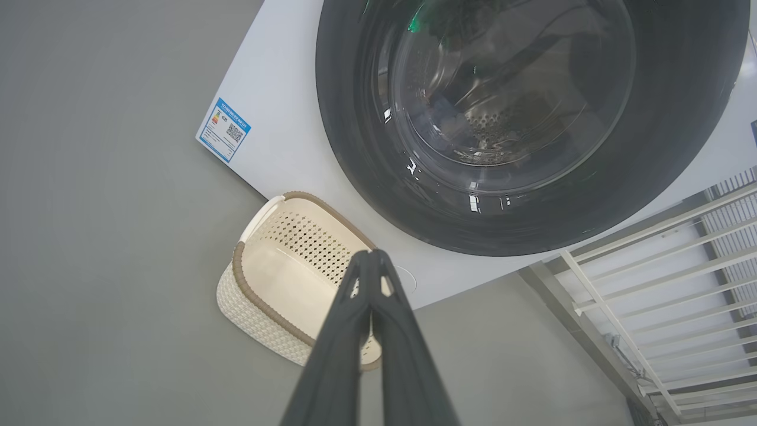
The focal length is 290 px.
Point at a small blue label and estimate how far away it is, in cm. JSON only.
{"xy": [227, 129], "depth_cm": 48.4}
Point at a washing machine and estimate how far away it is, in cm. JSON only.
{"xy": [498, 126], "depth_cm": 40.0}
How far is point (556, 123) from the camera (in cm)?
37.6
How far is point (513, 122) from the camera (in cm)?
39.2
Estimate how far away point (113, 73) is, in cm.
47.4
